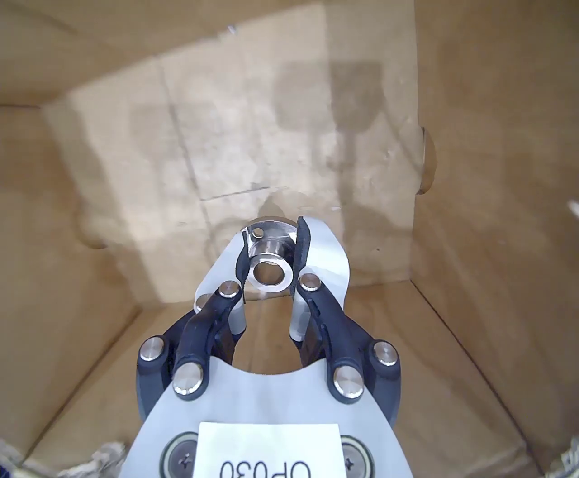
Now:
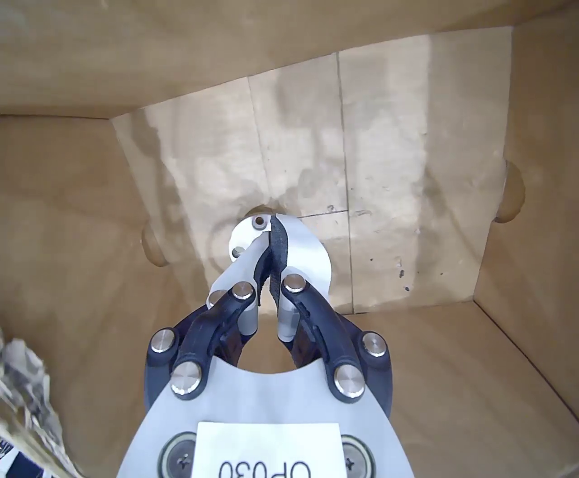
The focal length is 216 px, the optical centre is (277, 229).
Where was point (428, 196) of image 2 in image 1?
[344, 169]
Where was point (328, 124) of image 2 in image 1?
[237, 99]
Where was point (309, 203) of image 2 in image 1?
[230, 180]
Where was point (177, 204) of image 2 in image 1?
[107, 186]
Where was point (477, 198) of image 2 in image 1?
[397, 170]
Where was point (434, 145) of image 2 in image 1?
[342, 115]
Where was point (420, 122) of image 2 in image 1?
[325, 93]
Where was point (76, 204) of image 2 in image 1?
[4, 182]
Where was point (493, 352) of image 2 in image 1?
[419, 328]
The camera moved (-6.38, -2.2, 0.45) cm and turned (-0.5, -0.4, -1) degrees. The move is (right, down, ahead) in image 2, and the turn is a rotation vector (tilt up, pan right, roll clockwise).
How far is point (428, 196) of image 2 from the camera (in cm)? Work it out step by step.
Match in image 1: (344, 169)
Lens distortion: too large to triangulate
Depth by eye: about 16.1 cm
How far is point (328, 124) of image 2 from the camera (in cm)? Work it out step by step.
Match in image 1: (237, 99)
Lens distortion: small
Corrected for the turn = (237, 99) rotated by (0.5, 0.4, 1) degrees = (241, 96)
Shift in x = 241 - 328 = -87 px
Pixels from centre = 241 - 277 = -36 px
Depth = (focal length * move right - pixels from centre * move ahead) / shift = (216 * (-6.38) - (-36) * 0.45) / (-87) = (-1378.08 - (-16.2)) / (-87) = -1361.88 / (-87) = 15.7 cm
